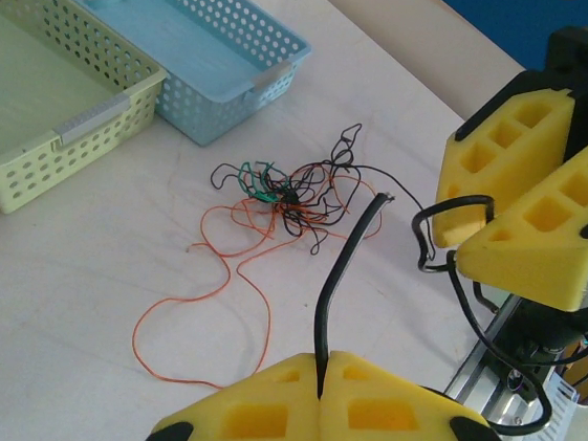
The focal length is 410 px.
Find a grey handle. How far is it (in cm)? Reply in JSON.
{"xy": [73, 129], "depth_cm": 35.9}
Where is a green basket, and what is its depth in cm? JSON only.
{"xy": [68, 89], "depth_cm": 47.6}
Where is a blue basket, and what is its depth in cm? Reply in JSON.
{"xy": [232, 60], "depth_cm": 61.5}
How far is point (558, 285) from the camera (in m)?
0.122
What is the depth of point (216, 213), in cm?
46.0
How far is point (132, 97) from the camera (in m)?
0.408
